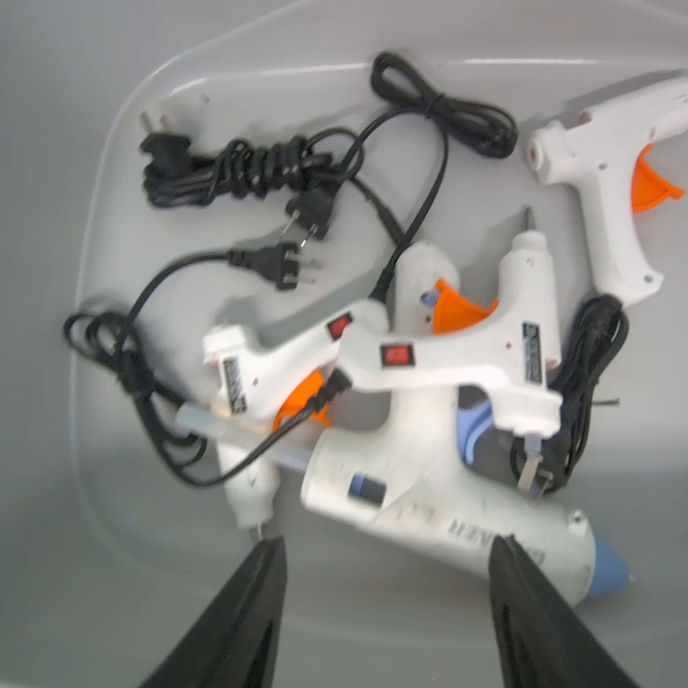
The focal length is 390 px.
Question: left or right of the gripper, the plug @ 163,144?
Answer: left

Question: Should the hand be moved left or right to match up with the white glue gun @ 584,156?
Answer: right

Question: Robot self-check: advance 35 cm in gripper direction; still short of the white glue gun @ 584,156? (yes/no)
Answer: No

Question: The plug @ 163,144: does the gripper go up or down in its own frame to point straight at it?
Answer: up

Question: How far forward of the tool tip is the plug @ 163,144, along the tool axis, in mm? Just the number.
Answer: 195

